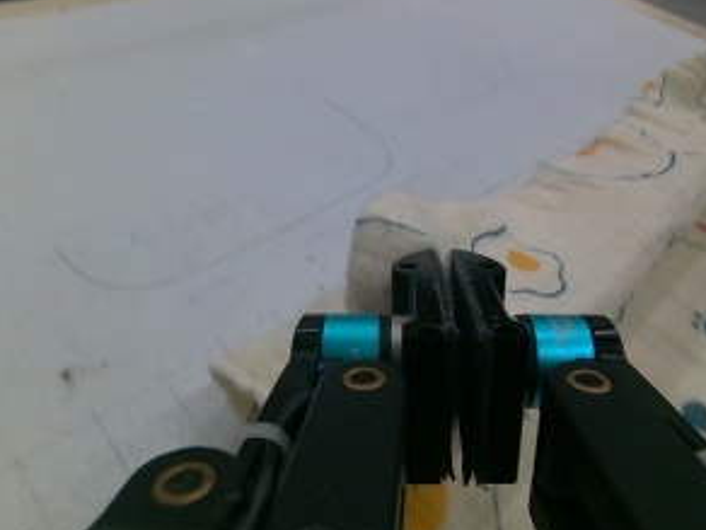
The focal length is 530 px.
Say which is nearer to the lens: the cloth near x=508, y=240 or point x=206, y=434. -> point x=206, y=434
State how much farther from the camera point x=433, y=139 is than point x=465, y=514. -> 12.5 centimeters
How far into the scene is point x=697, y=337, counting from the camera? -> 18.5 centimeters
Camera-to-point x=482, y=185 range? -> 23.9 centimeters
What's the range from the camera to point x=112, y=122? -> 24.8 centimeters
